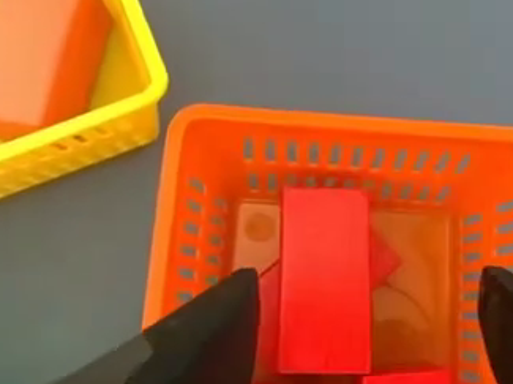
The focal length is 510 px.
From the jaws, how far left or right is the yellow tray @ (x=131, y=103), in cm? That's 7.0 cm to the left.
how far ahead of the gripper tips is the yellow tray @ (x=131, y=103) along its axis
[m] Still 0.064 m.
